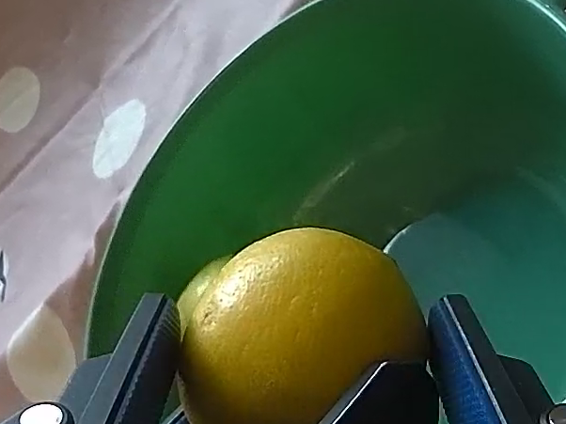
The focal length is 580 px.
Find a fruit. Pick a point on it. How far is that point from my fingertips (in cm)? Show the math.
Where the fingertips would meet: at (308, 318), depth ≈ 12.9 cm
Fruit: at (299, 340), depth ≈ 10.3 cm
Forward = object depth - fingertip depth = 10.3 - 12.9 = -2.6 cm
Right of the fingertips ≈ -0.2 cm
Down from the fingertips ≈ -0.3 cm
Distance = sqrt(forward^2 + right^2 + down^2) = sqrt((-2.6)^2 + (-0.2)^2 + (-0.3)^2) = 2.6 cm
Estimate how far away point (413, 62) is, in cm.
21.4
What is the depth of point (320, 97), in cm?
24.0
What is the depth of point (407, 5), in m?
0.195
